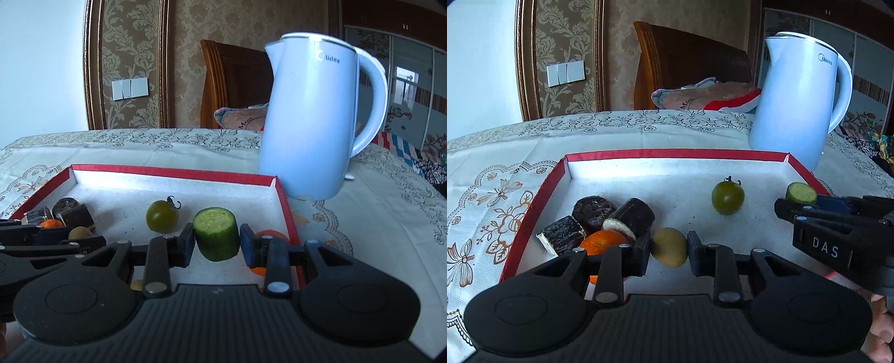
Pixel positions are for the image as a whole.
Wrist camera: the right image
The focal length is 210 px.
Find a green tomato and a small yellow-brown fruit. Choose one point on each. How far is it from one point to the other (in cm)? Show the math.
Green tomato: at (727, 197), depth ≈ 20.0 cm
Small yellow-brown fruit: at (668, 247), depth ≈ 13.6 cm
Gap in the image plane ≈ 6.5 cm
Depth gap = 20.0 - 13.6 = 6.4 cm
Distance = sqrt(gap in the image plane^2 + depth gap^2) = sqrt(6.5^2 + 6.4^2) = 9.1 cm
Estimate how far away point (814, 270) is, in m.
0.153
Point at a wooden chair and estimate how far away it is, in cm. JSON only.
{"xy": [690, 64], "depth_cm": 123.1}
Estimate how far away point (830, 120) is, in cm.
31.8
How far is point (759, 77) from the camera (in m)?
2.990
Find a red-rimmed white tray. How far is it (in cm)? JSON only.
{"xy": [676, 153], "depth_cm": 25.9}
